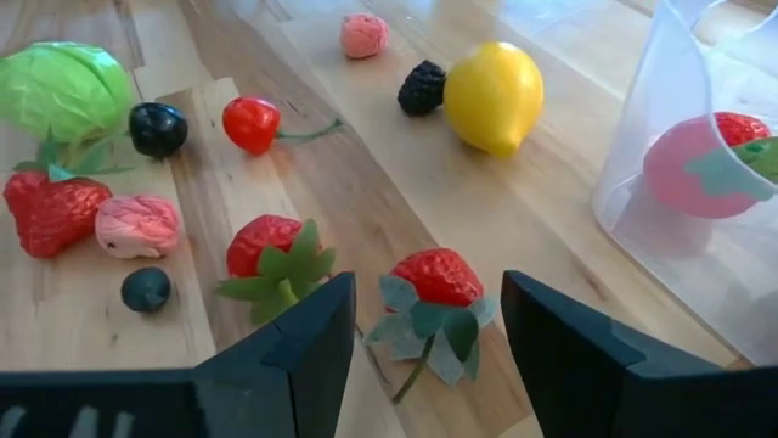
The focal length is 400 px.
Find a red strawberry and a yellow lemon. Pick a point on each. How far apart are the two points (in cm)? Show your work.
Red strawberry: at (52, 207), depth ≈ 14.4 cm
Yellow lemon: at (492, 91), depth ≈ 16.1 cm
Difference in the image plane ≈ 17.2 cm
Depth difference = 16.1 - 14.4 = 1.7 cm
Straight-line distance = √(difference in the image plane² + depth difference²) = √(17.2² + 1.7²) = 17.3 cm
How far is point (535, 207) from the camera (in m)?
0.166
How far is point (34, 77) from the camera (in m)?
0.170
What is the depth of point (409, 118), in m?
0.204
